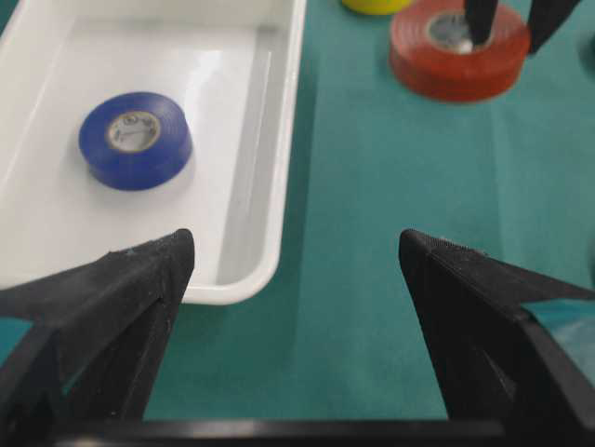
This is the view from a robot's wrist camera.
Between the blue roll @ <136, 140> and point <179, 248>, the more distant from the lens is the blue roll @ <136, 140>.
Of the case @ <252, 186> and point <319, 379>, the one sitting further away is the case @ <252, 186>.
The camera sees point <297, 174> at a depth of 0.415m.
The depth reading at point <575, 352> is 0.088m.
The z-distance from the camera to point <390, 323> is 0.354m.
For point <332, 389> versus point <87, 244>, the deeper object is point <87, 244>.
